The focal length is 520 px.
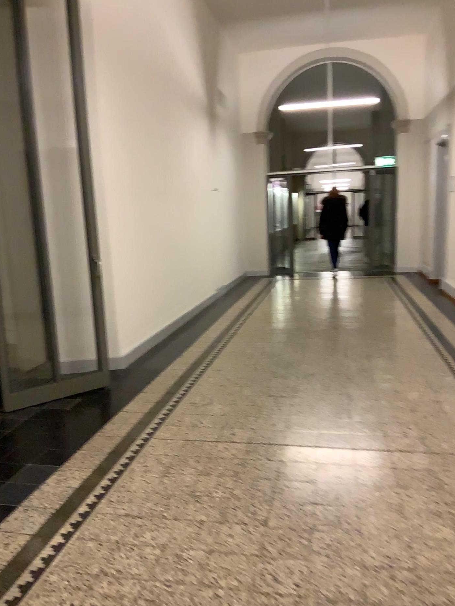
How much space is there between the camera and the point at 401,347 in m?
4.80

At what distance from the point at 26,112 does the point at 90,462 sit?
2.97 meters

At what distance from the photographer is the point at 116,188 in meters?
4.46

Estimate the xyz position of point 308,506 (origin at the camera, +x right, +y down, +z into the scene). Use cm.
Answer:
(38, 95, 244)

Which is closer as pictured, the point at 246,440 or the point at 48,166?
the point at 246,440

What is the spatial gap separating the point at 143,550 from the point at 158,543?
7cm

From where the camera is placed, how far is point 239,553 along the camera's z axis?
211cm

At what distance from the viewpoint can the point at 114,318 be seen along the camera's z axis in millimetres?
4378

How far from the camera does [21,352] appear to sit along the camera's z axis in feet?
15.2

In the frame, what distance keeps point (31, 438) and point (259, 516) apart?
1.62m

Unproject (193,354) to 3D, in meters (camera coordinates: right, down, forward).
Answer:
(-0.32, 0.47, 4.78)

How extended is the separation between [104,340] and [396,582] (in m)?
2.92

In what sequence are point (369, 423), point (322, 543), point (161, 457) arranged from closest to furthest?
1. point (322, 543)
2. point (161, 457)
3. point (369, 423)

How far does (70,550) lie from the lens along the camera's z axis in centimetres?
221

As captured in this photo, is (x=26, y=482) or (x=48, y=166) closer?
(x=26, y=482)

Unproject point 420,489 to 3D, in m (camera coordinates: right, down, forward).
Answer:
(0.95, 0.91, 2.57)

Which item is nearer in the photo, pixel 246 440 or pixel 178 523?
pixel 178 523

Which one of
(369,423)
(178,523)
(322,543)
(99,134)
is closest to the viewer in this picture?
(322,543)

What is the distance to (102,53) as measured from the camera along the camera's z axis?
4.36m

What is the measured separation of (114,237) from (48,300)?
2.70ft

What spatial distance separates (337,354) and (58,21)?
364 centimetres

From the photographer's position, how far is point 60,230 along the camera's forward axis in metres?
4.50

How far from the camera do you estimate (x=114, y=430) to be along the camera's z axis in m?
3.31
